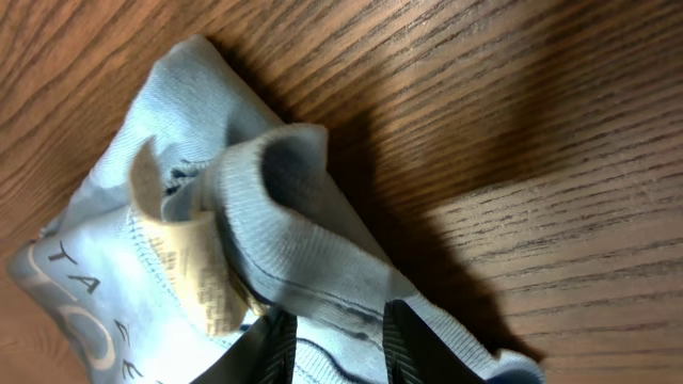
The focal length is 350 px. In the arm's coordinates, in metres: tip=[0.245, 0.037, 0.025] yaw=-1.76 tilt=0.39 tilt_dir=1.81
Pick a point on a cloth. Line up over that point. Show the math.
Cloth: pixel (129, 303)
Going straight down, the gripper lands at: (350, 289)
Offset right in the image ≈ -0.091 m
Offset up in the image ≈ -0.035 m
Image right, in the arm's axes = (cos(yaw), sin(yaw)) = (cos(-1.76), sin(-1.76)) = (-0.188, -0.982)
Image up, in the arm's axes = (-sin(yaw), cos(yaw)) = (0.982, -0.188)
Move = offset right × image right + offset up × image up = -0.091 × (-0.188, -0.982) + (-0.035) × (0.982, -0.188) = (-0.017, 0.096) m
Target = tip + move = (0.245, 0.037) + (-0.017, 0.096) = (0.228, 0.133) m
Distance to move = √((-0.017)² + 0.096²) = 0.097 m
Lined up before the move (within 0.02 m)? 0.097 ≥ 0.02, so no
